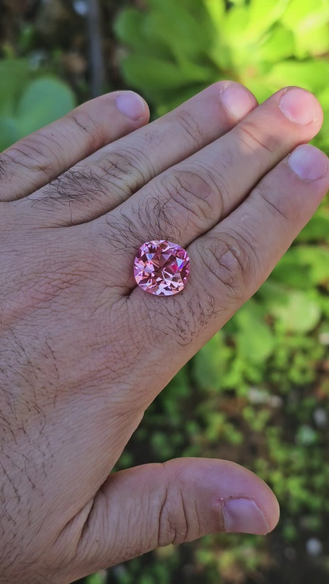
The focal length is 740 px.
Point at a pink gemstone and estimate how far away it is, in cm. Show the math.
Pixel: (161, 267)
Opposite edges: (138, 252), (185, 283)
Size in pixels = √((185 − 138)² + (283 − 252)²) = 56 px
Physical size ≈ 1.6 cm
Distance from the camera = focal length × physical size / size in pixels = 740 × 1.6 / 56 = 21.1 cm
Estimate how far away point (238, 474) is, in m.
0.20
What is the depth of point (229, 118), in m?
0.24
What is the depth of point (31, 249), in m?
0.22
